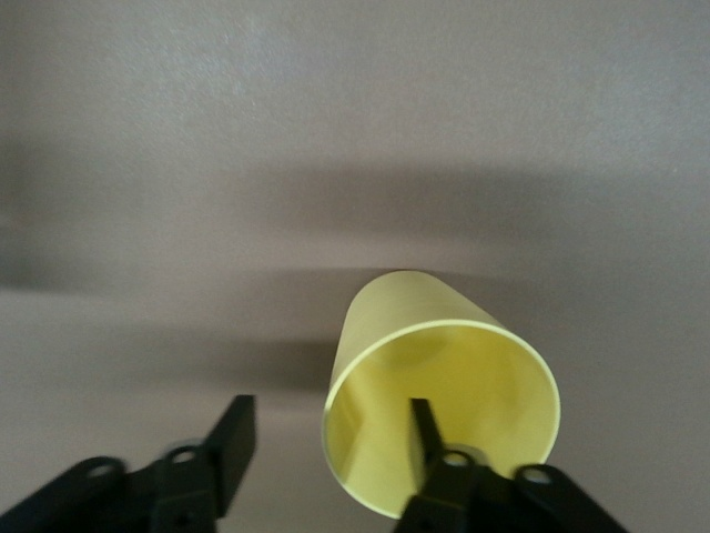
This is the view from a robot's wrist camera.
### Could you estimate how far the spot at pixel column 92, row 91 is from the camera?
0.174 m

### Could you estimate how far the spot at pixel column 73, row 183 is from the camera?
0.184 m

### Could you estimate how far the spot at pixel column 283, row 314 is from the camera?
0.207 m

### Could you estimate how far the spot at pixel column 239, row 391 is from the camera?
0.217 m

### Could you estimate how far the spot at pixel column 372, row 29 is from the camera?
0.174 m

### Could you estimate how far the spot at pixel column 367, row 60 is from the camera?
0.178 m

